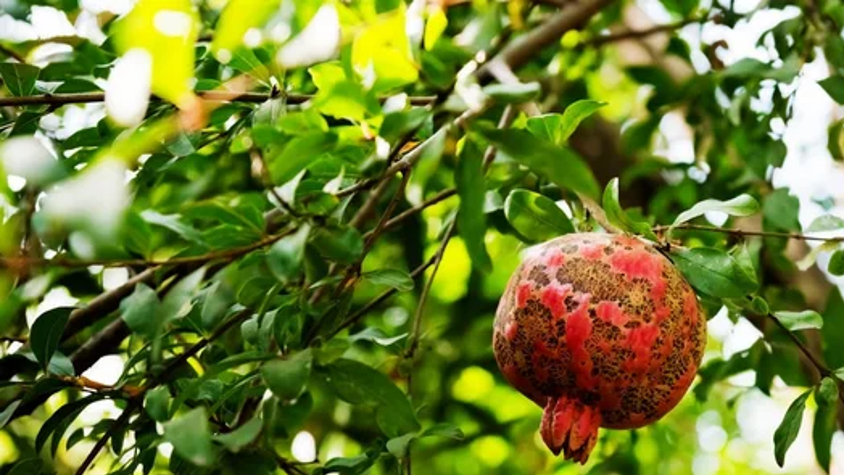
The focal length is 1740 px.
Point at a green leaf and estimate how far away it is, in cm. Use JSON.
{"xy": [472, 203], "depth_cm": 63.3}
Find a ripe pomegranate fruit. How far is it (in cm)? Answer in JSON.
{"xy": [598, 337], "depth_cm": 72.3}
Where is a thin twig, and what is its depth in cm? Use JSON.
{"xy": [756, 232], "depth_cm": 78.6}
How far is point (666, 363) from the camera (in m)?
0.74
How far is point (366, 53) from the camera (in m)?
0.66
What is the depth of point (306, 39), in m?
0.63
